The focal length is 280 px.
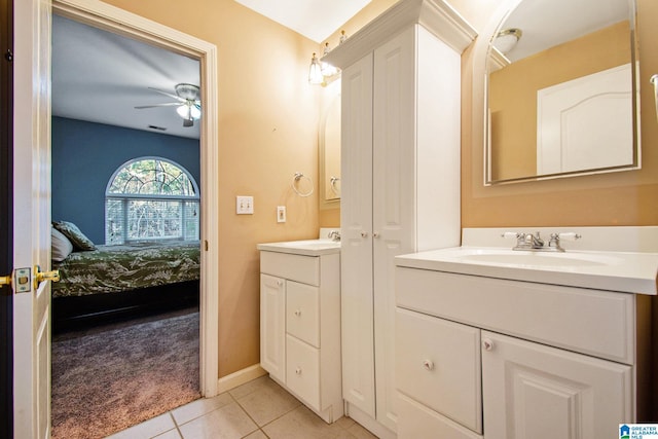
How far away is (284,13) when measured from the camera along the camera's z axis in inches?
76.2

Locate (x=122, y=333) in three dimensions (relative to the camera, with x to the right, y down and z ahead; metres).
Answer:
(-1.90, 1.05, 2.61)

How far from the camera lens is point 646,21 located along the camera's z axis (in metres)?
0.97

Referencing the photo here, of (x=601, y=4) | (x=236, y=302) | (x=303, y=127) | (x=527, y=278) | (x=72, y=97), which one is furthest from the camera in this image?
(x=72, y=97)

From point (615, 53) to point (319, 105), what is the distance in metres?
1.69

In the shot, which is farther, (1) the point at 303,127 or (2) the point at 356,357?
(1) the point at 303,127

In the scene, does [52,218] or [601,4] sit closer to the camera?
[601,4]

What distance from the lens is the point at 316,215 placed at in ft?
7.38

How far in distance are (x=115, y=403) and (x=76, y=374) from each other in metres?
0.57

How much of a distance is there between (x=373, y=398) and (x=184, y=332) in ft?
6.69

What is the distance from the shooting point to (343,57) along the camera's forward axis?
149 cm

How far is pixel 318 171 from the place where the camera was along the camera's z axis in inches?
88.4

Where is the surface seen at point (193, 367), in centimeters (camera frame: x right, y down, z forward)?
(-96, 105, 201)

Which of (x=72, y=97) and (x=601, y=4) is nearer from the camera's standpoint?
(x=601, y=4)

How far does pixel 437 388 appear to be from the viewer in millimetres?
919

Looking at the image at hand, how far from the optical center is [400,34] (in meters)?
1.26

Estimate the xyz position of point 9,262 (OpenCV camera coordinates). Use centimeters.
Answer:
(-87, 12, 77)

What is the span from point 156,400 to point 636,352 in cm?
210

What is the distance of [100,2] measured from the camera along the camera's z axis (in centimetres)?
138

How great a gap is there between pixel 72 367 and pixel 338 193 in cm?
227

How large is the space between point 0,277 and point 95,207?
15.4 ft

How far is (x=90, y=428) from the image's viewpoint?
4.68ft

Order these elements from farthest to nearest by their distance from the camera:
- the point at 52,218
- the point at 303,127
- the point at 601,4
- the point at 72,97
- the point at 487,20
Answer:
the point at 52,218 → the point at 72,97 → the point at 303,127 → the point at 487,20 → the point at 601,4
